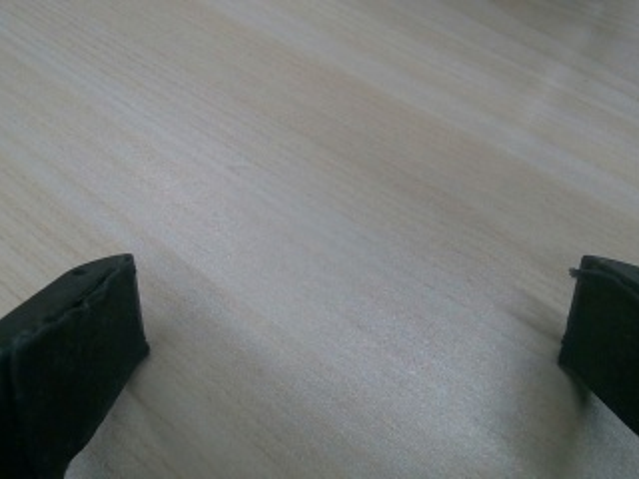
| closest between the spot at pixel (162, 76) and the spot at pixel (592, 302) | the spot at pixel (592, 302) |
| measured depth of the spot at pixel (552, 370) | 3.8 inches |
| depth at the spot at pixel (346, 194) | 4.6 inches |
